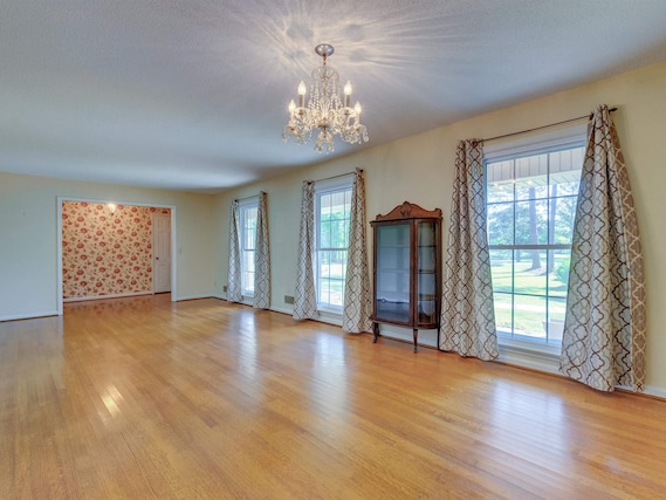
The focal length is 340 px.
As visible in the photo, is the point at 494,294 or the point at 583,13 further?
the point at 494,294

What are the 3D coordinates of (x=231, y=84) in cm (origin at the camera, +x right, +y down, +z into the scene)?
(-81, -132, 278)

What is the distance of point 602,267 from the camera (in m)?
2.56

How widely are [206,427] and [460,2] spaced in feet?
9.75

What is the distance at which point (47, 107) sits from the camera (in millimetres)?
3213

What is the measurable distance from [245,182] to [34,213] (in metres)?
3.60

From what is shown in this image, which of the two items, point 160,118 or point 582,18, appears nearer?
point 582,18

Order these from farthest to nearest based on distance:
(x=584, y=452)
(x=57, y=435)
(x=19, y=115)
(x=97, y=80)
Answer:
1. (x=19, y=115)
2. (x=97, y=80)
3. (x=57, y=435)
4. (x=584, y=452)

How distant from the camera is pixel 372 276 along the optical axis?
4403 millimetres

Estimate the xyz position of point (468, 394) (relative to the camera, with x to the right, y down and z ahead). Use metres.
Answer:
(1.09, 1.15, 2.67)

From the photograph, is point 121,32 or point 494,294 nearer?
point 121,32

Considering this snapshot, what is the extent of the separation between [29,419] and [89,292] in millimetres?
6956

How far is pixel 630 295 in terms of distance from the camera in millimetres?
2487

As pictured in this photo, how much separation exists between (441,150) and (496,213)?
0.96m

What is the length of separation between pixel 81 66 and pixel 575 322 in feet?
14.0

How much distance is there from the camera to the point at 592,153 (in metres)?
2.67

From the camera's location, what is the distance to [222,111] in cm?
332

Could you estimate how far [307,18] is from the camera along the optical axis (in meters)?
1.98

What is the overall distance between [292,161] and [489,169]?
2860mm

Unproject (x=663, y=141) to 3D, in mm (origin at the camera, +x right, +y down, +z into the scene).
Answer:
(2473, -814, 2450)

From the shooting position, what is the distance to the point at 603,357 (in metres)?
2.54

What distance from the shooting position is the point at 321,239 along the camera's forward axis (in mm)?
5545

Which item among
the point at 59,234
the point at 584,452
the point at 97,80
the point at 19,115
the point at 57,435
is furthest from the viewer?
the point at 59,234
